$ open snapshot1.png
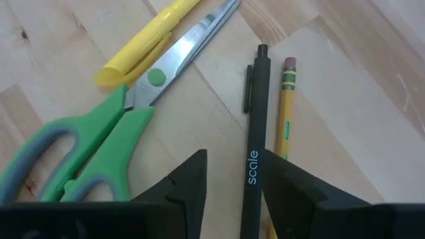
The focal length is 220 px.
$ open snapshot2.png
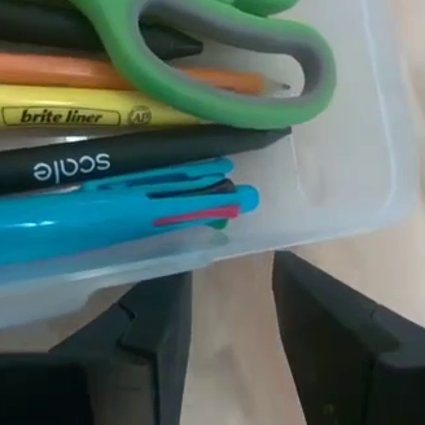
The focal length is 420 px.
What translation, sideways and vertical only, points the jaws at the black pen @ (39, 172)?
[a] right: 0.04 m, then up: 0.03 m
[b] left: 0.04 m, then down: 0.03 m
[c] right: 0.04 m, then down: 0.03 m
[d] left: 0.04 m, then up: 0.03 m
d
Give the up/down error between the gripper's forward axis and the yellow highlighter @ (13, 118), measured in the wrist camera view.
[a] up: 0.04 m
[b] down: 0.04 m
a
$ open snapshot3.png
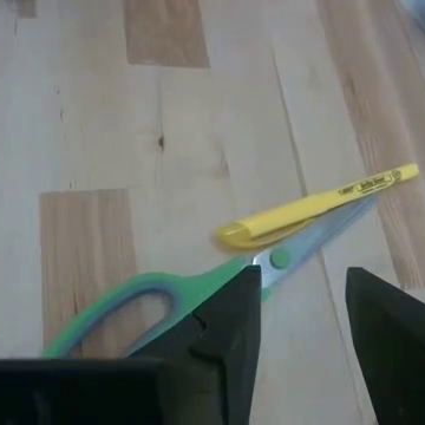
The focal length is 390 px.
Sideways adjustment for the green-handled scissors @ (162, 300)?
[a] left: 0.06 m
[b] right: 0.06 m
a
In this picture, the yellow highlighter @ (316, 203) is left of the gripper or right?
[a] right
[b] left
a
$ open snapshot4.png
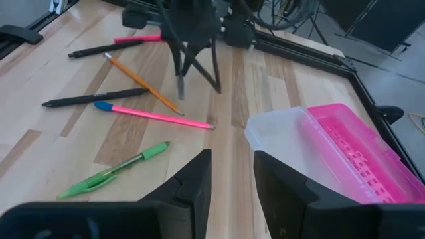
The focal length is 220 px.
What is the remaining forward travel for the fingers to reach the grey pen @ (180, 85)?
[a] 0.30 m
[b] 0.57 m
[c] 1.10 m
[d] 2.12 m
a
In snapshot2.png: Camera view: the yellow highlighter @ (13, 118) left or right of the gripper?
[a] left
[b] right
a
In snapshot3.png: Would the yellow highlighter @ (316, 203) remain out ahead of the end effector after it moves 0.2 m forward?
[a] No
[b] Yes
a
